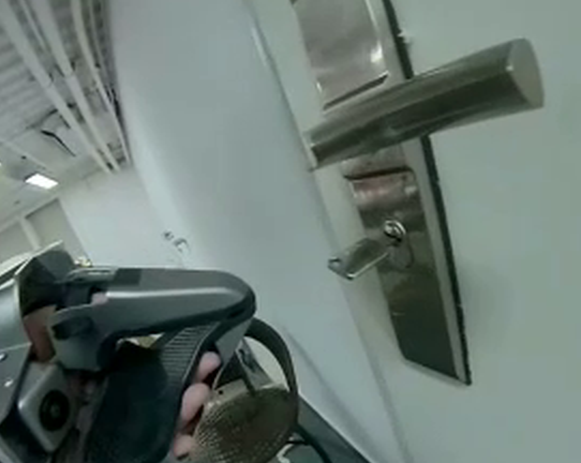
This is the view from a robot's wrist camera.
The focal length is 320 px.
(1) which is nearer, the point at (106, 108) or the point at (254, 251)
Return JSON.
Solution: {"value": "point at (254, 251)"}
(2) which is nearer, the point at (552, 299) or the point at (88, 251)
Return JSON.
Solution: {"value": "point at (552, 299)"}
(3) which is nearer, the point at (549, 106) or the point at (429, 451)
Return JSON.
Solution: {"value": "point at (549, 106)"}
(4) Can you tell how far the point at (511, 48) is from the camera (inches)? Return JSON.
Solution: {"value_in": 2.9}
(5) Distance from the point at (106, 108) to the point at (511, 48) (inches)? Return JSON.
Solution: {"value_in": 153.8}
(6) Quick check: how far is the point at (549, 106) from the point at (254, 251) (inches)? Return JSON.
Solution: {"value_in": 33.3}
